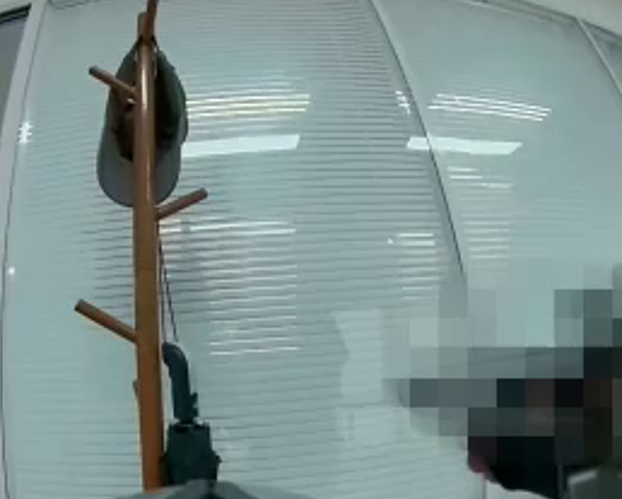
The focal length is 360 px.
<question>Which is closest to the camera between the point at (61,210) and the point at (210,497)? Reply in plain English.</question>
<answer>The point at (210,497) is closer to the camera.</answer>
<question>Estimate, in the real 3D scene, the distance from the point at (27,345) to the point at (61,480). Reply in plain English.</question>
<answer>roughly 31.2 cm</answer>
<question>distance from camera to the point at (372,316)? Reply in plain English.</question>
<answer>The camera is 79.4 cm from the point at (372,316).</answer>
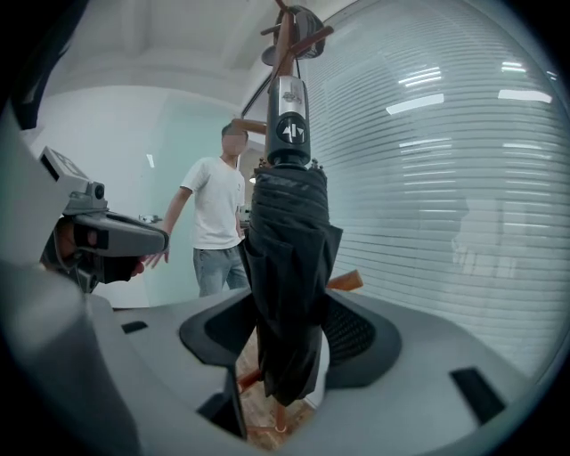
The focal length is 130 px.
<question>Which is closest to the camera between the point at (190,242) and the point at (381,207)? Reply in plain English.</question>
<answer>The point at (381,207) is closer to the camera.</answer>
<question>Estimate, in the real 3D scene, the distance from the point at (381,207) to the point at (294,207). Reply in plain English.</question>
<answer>roughly 33.6 cm</answer>
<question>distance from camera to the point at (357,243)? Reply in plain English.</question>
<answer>The camera is 36.3 cm from the point at (357,243).</answer>
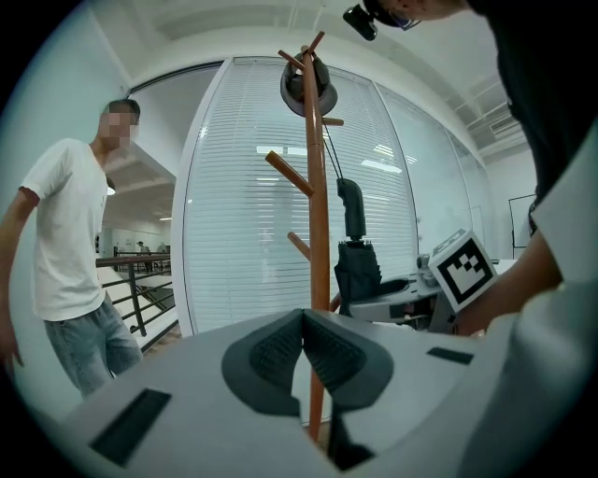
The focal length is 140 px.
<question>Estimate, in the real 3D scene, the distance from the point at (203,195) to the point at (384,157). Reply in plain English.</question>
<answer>roughly 87.5 cm</answer>
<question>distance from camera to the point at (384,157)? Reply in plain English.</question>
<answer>The camera is 62.3 cm from the point at (384,157).</answer>
